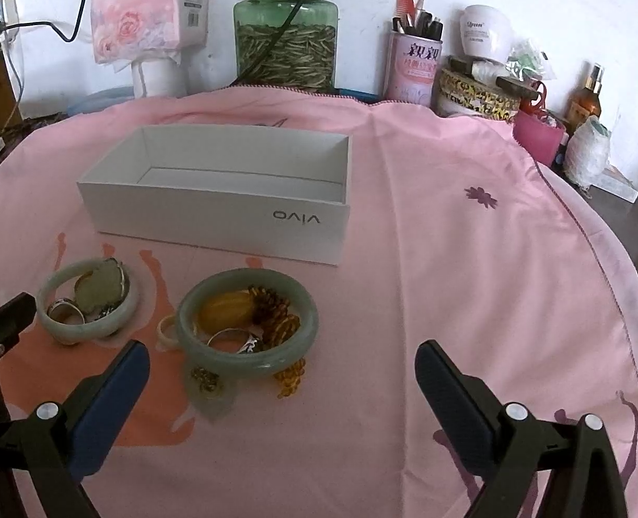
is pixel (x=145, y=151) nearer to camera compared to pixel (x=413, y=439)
Nope
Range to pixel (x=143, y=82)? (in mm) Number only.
311
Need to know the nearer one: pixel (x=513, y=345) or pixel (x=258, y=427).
pixel (x=258, y=427)
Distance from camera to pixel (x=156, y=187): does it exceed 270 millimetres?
Nope
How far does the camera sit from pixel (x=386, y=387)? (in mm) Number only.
148
